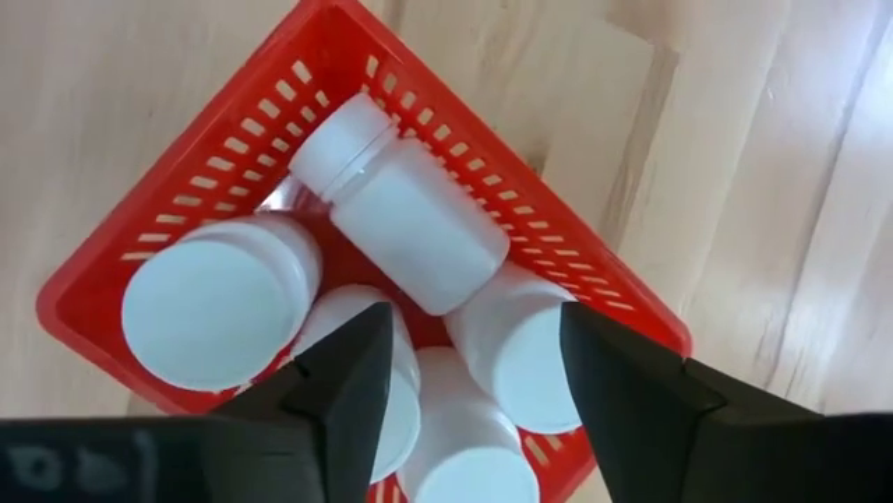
Q1. Please estimate the fingertips' distance from the white-capped bottle @ column 408, row 215. Answer in cm. Digits only.
A1. 4.1

Q2. Starting from the current fingertip position, how should the arm move in the gripper frame to reach the red basket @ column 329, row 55 in cm? Digits only. Use signs: + is right and down and forward.
A2. (-4.2, -6.2, +4.3)

Q3. Please give the horizontal and the vertical move that line up the jaws with the round cap @ column 209, row 309. Answer in cm. Digits only. Use signs: + is right and down.
A3. (-6.4, -0.7)

